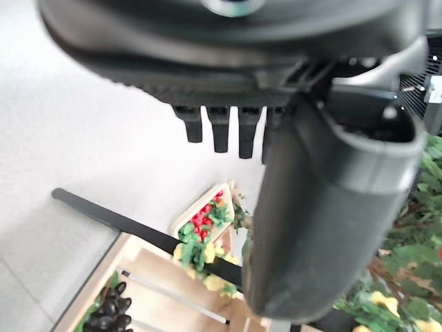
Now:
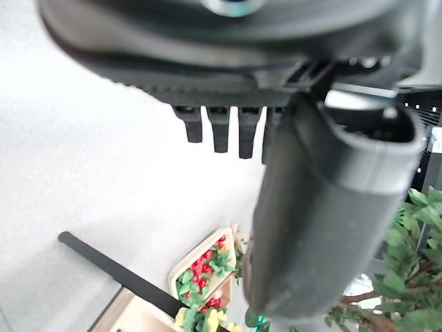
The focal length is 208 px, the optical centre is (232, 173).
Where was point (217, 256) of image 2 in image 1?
[216, 209]
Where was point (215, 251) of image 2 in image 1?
[214, 205]
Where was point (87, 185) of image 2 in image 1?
[72, 140]
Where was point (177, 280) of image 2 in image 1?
[179, 232]
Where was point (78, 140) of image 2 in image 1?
[53, 91]
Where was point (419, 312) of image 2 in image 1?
[406, 247]
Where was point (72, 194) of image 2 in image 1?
[57, 150]
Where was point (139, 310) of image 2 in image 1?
[137, 248]
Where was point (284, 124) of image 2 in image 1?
on the gripper
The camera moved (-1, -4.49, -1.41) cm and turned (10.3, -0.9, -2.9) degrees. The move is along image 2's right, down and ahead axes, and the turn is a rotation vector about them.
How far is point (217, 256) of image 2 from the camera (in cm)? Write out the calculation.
Match in image 1: (216, 209)
Lens distortion: small
Corrected for the turn = (216, 209) rotated by (-10.3, 0.9, 2.9) degrees = (216, 248)
Disparity in y = 248 - 256 = -8 px, too small to triangulate
Estimated depth ~ 119.8 cm
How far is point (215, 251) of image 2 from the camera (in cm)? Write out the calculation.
Match in image 1: (214, 205)
Lens distortion: small
Corrected for the turn = (214, 205) rotated by (-10.3, 0.9, 2.9) degrees = (214, 244)
Disparity in y = 244 - 251 = -7 px, too small to triangulate
Estimated depth ~ 118.9 cm
